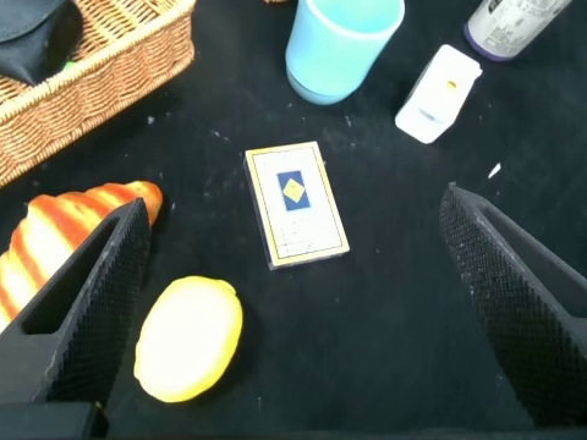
**Question:** What's the span of the lemon at column 190, row 334 along its longest direction, in millimetres? Just the number.
**Answer:** 77

**Question:** With the gripper opened to 30 mm, will the lemon at column 190, row 334 fit between the fingers? (Y/N)
**Answer:** N.

